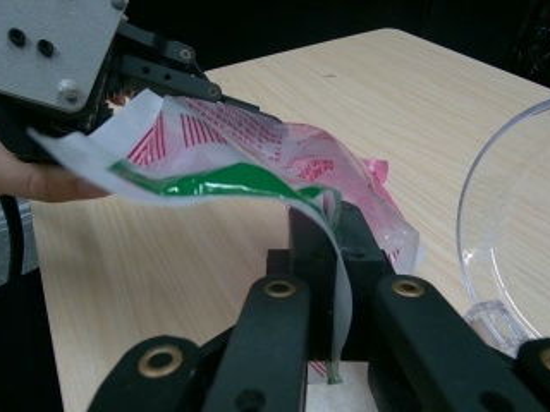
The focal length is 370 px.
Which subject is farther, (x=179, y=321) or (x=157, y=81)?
(x=179, y=321)

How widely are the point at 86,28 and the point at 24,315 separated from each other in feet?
1.02

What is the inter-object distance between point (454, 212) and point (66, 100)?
0.29 m

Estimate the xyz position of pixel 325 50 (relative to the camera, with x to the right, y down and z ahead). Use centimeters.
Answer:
(7.8, -23.9, 57.0)

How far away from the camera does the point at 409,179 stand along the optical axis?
0.34 m

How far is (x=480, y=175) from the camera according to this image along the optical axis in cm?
12.1

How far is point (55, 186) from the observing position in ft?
0.57

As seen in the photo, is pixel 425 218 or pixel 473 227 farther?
pixel 425 218

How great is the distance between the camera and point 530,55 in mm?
1564

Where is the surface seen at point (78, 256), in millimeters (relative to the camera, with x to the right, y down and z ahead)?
(-149, 39, 287)

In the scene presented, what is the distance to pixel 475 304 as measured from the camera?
4.89 inches

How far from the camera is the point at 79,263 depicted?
0.28 meters

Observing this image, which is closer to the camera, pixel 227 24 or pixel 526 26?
pixel 227 24

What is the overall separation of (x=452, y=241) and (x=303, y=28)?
1.35 meters

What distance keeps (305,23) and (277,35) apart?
5.84 inches

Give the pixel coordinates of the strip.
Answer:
[342,308]

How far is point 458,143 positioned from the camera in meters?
0.38

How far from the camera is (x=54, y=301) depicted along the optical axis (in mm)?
259
